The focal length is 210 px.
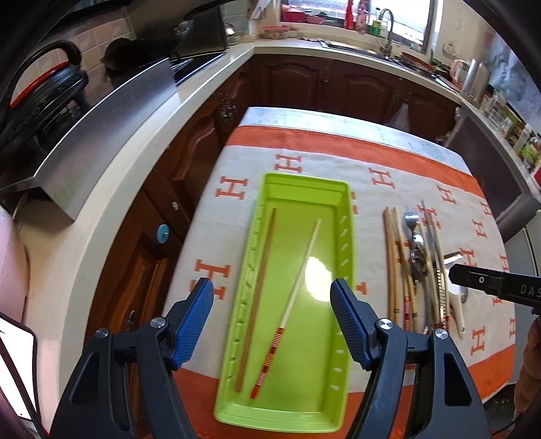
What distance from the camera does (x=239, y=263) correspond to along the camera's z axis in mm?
258

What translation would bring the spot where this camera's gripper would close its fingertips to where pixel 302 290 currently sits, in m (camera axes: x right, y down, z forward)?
(0.039, 0.037, 0.108)

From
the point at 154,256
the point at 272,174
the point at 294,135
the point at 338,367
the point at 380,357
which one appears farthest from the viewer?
the point at 294,135

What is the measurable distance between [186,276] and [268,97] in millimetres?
940

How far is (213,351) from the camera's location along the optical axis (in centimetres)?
20.2

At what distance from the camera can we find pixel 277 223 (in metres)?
0.29

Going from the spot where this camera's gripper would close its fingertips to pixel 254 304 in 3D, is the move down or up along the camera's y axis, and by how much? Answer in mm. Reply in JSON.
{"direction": "down", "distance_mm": 51}

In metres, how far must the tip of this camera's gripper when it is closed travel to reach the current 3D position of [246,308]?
0.10

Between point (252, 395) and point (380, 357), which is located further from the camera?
point (252, 395)

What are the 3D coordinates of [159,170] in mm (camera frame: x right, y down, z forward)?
(-193, -103, 318)

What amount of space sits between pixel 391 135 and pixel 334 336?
1.577 ft

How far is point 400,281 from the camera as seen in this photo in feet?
0.78

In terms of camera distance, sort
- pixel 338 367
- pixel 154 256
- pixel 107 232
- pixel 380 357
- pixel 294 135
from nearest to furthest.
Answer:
pixel 380 357, pixel 338 367, pixel 107 232, pixel 154 256, pixel 294 135

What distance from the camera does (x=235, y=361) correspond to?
0.18m

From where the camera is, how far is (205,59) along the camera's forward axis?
1.679 feet

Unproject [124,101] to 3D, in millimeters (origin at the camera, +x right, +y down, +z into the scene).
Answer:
(-228, -202, 222)

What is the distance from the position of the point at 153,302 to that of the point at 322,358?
0.31m

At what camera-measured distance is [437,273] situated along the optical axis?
0.23 meters

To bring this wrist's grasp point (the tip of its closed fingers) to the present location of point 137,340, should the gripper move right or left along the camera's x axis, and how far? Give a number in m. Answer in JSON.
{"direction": "left", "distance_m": 0.050}

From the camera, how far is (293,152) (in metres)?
0.37

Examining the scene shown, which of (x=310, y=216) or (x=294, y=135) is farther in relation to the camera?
(x=294, y=135)

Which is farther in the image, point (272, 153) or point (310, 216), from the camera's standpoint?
point (272, 153)

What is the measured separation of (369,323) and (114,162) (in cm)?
34.3

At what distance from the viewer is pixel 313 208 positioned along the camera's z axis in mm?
297

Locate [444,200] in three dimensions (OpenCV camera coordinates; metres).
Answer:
(0.360, -0.059, 0.313)

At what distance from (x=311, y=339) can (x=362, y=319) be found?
15.7 cm

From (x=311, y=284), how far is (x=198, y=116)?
423 mm
